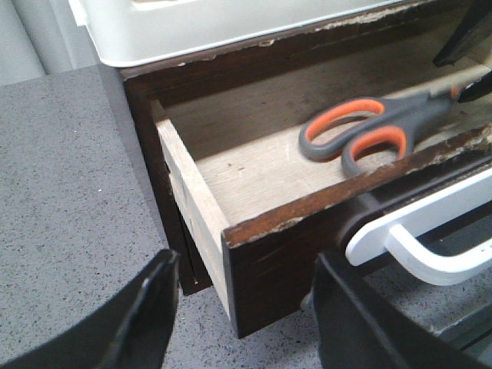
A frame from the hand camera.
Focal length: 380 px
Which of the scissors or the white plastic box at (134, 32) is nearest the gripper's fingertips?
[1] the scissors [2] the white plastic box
2
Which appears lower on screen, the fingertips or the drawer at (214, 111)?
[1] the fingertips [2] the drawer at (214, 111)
1
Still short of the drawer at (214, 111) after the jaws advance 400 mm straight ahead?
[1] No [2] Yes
1
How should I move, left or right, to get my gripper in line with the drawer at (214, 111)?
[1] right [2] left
2
